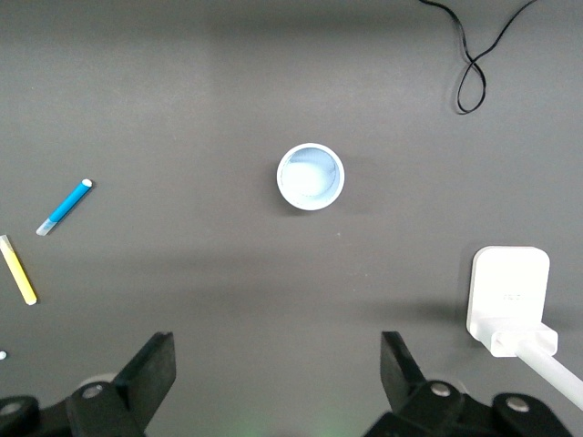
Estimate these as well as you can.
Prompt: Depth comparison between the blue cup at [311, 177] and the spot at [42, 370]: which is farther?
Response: spot at [42, 370]

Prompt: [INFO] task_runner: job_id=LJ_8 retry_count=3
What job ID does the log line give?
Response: LJ_8

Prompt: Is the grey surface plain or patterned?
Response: Plain

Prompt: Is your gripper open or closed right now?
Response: Open

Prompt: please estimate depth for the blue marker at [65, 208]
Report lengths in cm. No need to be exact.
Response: 59

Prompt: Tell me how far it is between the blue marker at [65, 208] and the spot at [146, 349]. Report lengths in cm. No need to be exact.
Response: 57

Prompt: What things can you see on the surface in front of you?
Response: Blue and yellow markers, a small round container, a white device, a black cable

